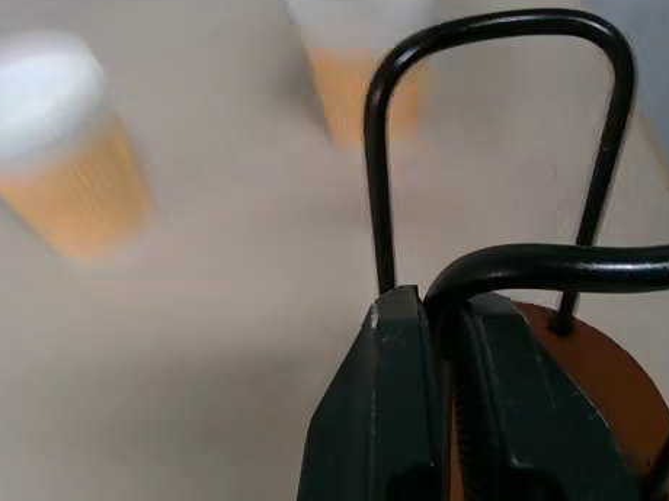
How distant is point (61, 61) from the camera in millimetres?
275

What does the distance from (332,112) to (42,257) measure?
0.555 feet

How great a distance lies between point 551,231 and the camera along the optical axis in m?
0.27

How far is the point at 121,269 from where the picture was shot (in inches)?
11.60

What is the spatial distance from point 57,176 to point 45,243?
0.238 ft

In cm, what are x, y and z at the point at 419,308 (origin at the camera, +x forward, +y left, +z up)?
(8.0, -1.2, -0.8)

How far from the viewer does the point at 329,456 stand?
0.06 meters

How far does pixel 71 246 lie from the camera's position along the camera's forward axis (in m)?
0.29

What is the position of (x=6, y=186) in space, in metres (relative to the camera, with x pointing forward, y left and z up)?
(0.255, 0.141, 0.028)

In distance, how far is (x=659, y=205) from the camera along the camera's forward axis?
0.890ft

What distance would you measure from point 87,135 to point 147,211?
0.06 metres

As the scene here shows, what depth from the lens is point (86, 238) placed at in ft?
0.94

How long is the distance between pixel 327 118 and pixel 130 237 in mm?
122

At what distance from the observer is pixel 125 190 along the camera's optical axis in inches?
11.11

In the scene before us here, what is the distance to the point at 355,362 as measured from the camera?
73mm

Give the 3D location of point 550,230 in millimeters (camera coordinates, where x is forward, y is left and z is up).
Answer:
(269, -104, 10)

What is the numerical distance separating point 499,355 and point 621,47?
7.3 cm
